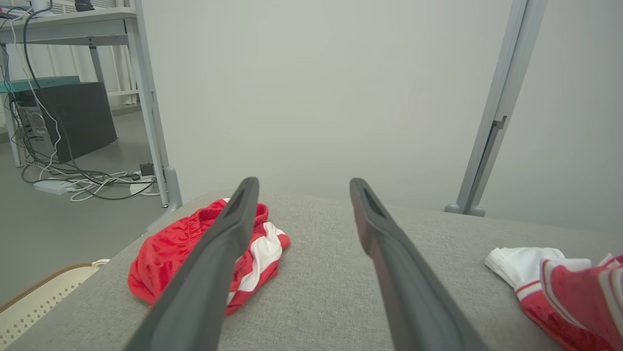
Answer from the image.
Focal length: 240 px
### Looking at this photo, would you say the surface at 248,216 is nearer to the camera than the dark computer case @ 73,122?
Yes.

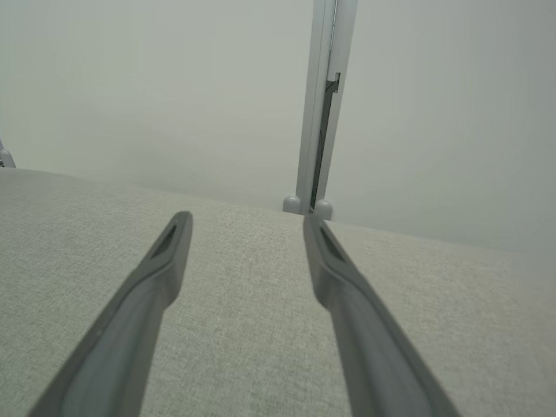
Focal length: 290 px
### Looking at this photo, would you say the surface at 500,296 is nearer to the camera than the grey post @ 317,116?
Yes.

